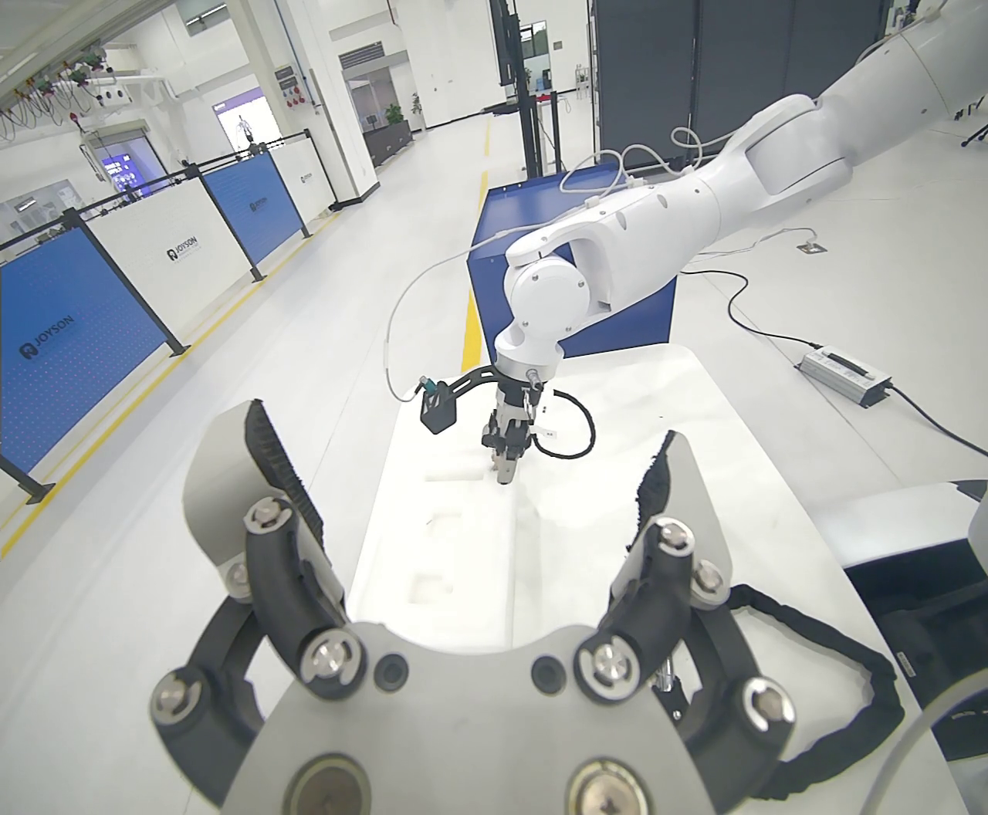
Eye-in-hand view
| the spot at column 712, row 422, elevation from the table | 0 inches |
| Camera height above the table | 18 inches |
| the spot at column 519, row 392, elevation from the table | 8 inches |
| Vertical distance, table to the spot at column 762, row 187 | 14 inches |
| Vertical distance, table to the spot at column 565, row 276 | 13 inches |
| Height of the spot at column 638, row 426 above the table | 0 inches |
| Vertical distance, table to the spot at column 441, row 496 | 1 inch |
